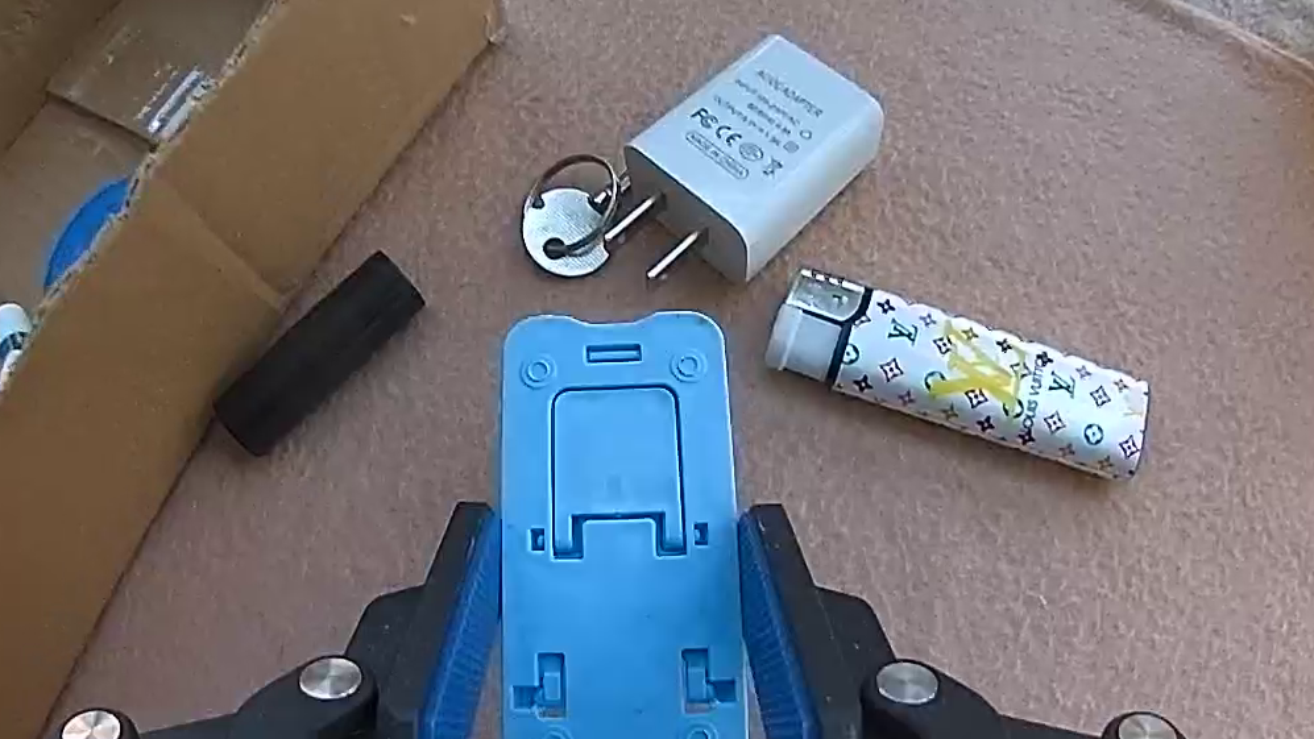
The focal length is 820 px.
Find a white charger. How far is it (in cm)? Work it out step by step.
Position in the image: (762, 148)
Edges: (676, 105), (798, 231)
Size in the image = √((798 - 676)² + (231 - 105)²) = 175 px
True size ≈ 3.7 cm
Depth = focal length × true size / size in the image = 820 × 3.7 / 175 = 17.3 cm
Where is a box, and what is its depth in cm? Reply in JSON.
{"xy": [235, 5], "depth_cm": 23.1}
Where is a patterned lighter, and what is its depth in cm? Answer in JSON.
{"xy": [887, 349], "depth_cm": 15.4}
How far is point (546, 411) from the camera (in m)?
0.126
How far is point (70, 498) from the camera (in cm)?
13.3
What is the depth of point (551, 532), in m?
0.118
